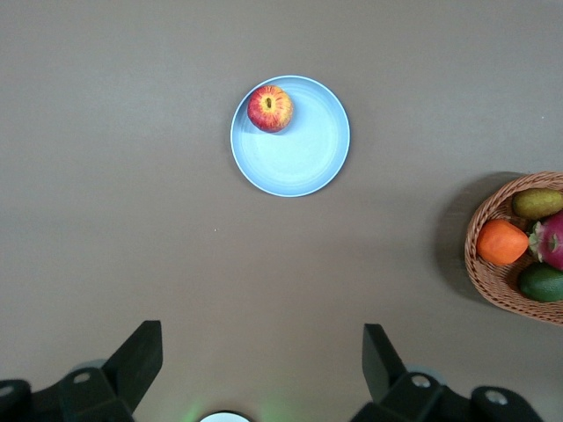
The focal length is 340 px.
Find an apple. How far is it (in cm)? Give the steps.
Position in the image: (270, 105)
Edge pixels: (270, 85), (270, 132)
Apparent size = 132 − 85 = 47 px
True size ≈ 7.0 cm
Depth = focal length × true size / apparent size = 340 × 7.0 / 47 = 50.6 cm
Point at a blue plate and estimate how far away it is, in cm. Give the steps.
Position in the image: (294, 162)
Edge pixels: (290, 76), (290, 196)
Apparent size = 196 − 76 = 120 px
True size ≈ 19.9 cm
Depth = focal length × true size / apparent size = 340 × 19.9 / 120 = 56.4 cm
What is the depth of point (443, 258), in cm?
63.4
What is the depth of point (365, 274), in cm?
64.3
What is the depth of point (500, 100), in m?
0.58
